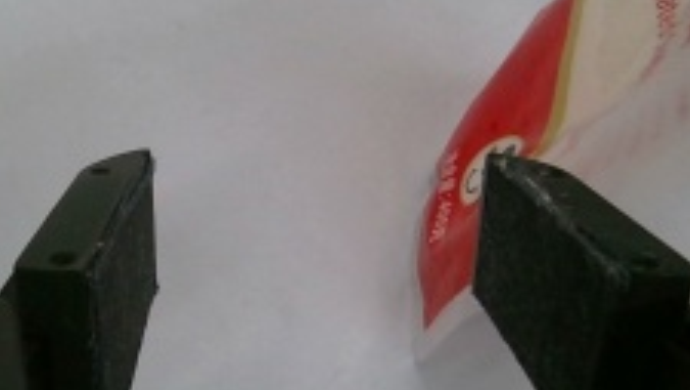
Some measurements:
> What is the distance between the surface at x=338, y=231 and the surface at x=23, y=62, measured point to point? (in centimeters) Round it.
Around 11 cm, point to point.
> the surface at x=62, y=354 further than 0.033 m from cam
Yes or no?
yes
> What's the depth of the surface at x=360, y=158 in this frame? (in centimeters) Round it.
Roughly 22 cm from the viewpoint.
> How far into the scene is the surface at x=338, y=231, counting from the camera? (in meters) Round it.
0.20 m, roughly.
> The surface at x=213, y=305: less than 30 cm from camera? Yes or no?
yes
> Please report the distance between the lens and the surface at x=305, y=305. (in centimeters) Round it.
I'd estimate 18 cm.
